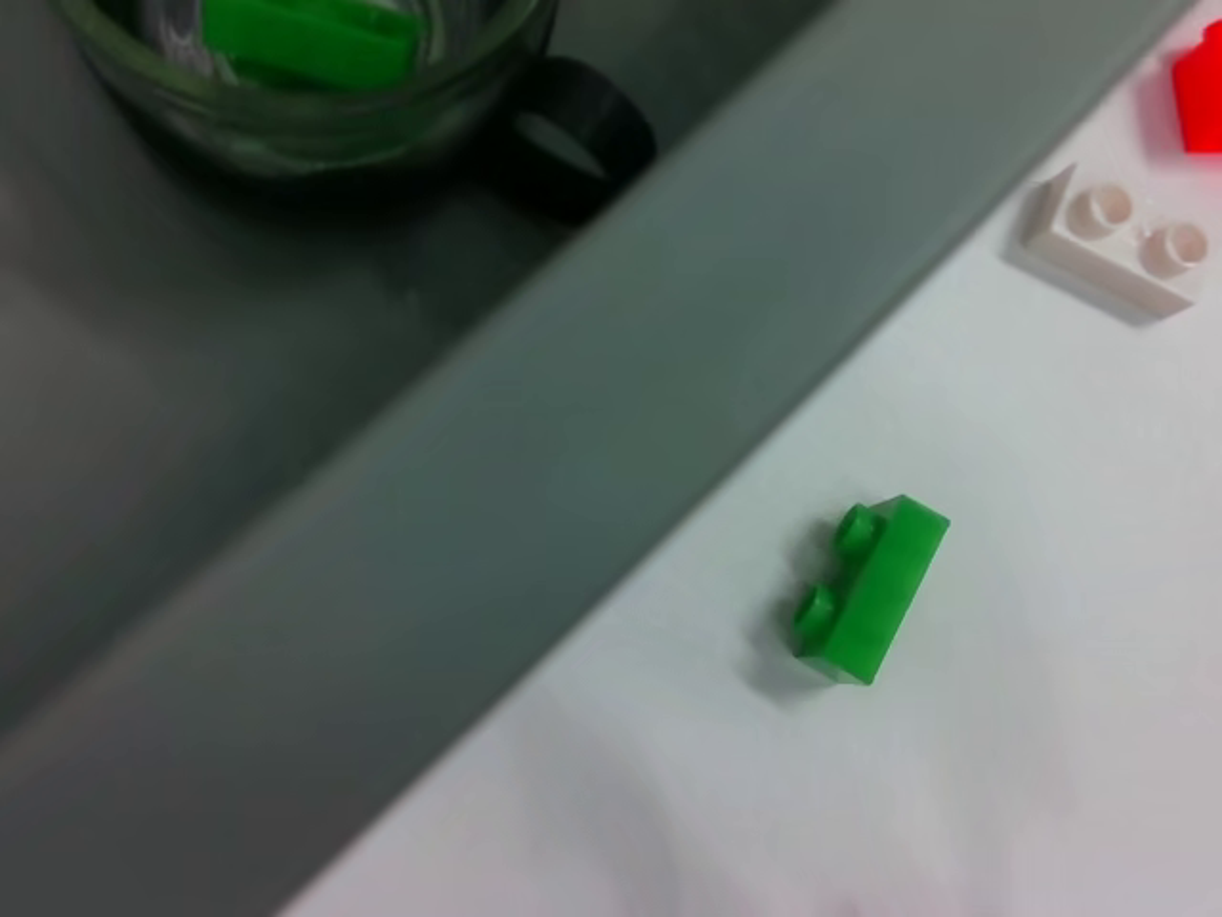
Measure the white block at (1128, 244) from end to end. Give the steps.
True size: about 3.2 cm
Opposite edges: (1042, 201), (1201, 281)
Size in pixels = sqrt((1201 - 1042)^2 + (281 - 201)^2) = 178 px
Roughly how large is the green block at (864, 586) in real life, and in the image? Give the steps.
True size: about 3.3 cm
Opposite edges: (823, 671), (908, 498)
Size in pixels = sqrt((908 - 823)^2 + (671 - 498)^2) = 193 px
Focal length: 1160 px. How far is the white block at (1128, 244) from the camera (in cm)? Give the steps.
Distance = focal length * true size / size in pixels = 1160 * 3.2 / 178 = 20.9 cm
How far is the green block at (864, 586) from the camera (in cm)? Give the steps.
Distance = focal length * true size / size in pixels = 1160 * 3.3 / 193 = 19.8 cm
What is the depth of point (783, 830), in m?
0.199
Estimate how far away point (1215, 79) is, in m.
0.224
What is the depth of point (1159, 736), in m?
0.211
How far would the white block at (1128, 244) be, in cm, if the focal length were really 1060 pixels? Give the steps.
Distance = focal length * true size / size in pixels = 1060 * 3.2 / 178 = 19.1 cm
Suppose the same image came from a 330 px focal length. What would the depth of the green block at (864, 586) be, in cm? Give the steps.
Distance = focal length * true size / size in pixels = 330 * 3.3 / 193 = 5.6 cm
